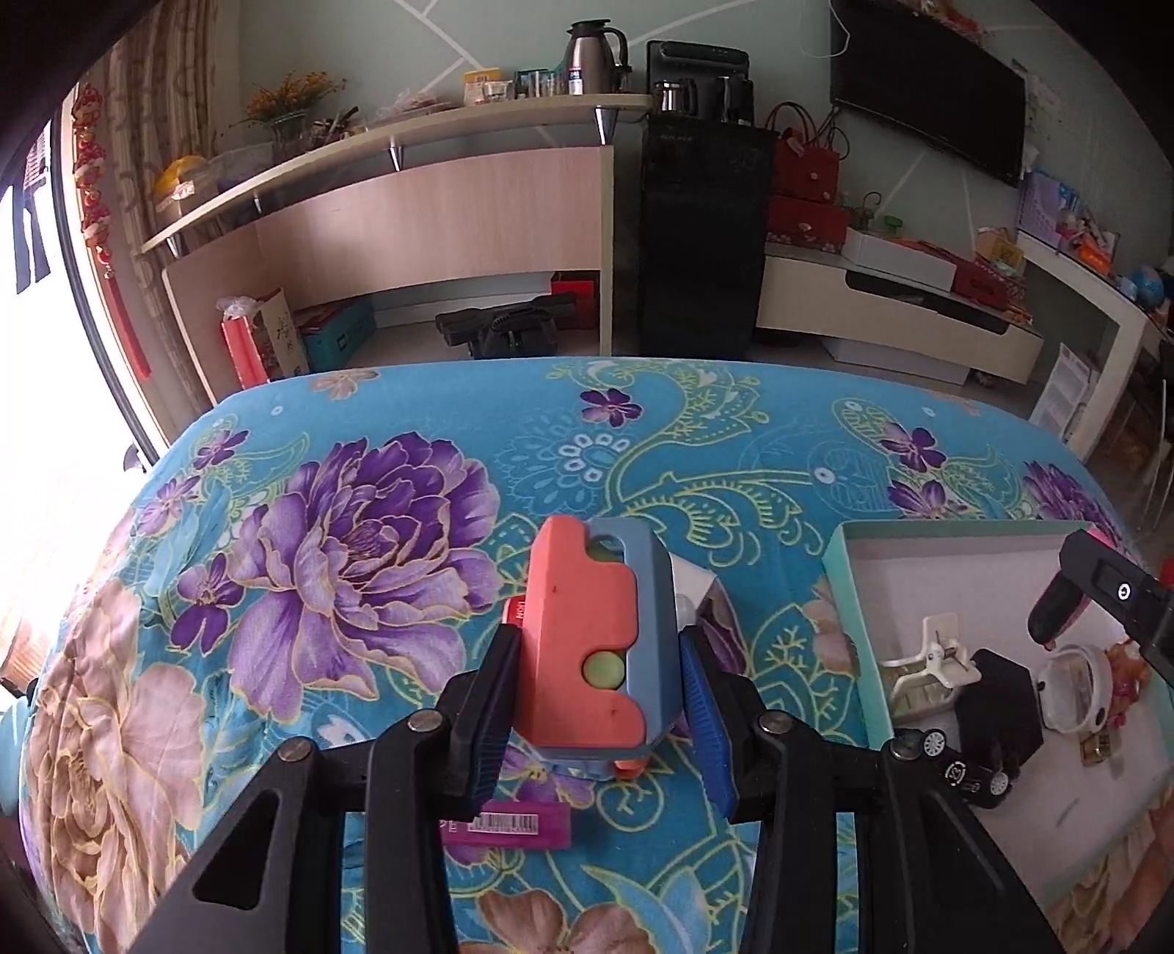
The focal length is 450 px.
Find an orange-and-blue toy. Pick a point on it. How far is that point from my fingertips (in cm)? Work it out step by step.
Where the fingertips would meet: pixel (594, 635), depth: about 13.1 cm
Orange-and-blue toy: pixel (601, 650), depth: about 10.4 cm
Ahead = object depth - fingertip depth = 10.4 - 13.1 = -2.7 cm
Right of the fingertips: about 0.2 cm
Down from the fingertips: about -0.3 cm
Total distance = sqrt(ahead^2 + right^2 + down^2) = sqrt((-2.7)^2 + 0.2^2 + (-0.3)^2) = 2.7 cm
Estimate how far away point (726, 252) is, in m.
0.996
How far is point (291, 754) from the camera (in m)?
0.059
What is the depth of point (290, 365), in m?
1.083
